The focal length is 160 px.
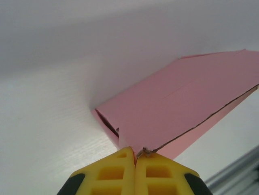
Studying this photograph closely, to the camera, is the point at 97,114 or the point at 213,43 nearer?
the point at 97,114

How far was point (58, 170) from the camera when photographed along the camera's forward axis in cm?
19.5

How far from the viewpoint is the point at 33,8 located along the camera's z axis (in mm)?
168

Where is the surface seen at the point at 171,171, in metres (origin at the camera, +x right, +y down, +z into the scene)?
(0.018, 0.031, 0.066)

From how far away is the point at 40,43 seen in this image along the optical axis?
0.570ft

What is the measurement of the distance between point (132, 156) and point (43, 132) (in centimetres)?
14.7

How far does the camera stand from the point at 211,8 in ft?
0.831

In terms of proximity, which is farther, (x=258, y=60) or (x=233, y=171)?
(x=233, y=171)

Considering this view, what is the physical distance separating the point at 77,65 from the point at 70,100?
0.042m

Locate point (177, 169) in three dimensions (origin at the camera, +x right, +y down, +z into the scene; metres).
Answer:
(0.020, 0.030, 0.066)

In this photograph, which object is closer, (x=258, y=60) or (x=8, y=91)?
(x=258, y=60)

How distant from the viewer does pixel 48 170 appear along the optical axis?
0.191 m

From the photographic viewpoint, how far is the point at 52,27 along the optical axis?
0.578 feet

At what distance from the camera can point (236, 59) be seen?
0.138m

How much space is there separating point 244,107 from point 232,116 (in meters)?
0.035

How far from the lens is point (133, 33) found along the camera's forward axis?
8.29 inches

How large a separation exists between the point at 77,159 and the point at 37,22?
0.549 feet
